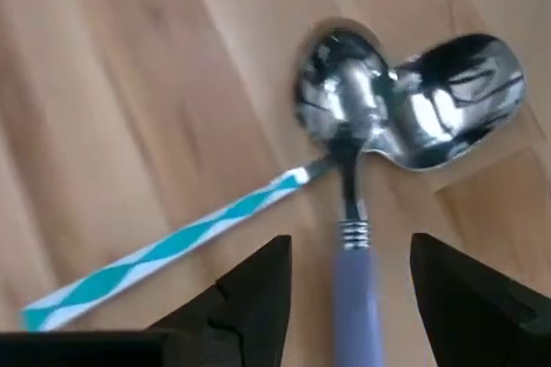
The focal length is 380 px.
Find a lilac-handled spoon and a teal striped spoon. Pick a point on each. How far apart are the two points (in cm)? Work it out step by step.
Lilac-handled spoon: at (349, 246), depth ≈ 12.5 cm
Teal striped spoon: at (171, 246), depth ≈ 12.2 cm
Offset across the image ≈ 5.7 cm
Depth offset = 12.5 - 12.2 = 0.3 cm
Distance = √(offset across the image² + depth offset²) = √(5.7² + 0.3²) = 5.7 cm
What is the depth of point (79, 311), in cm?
12.3
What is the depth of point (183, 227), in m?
0.131
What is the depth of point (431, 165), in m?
0.124
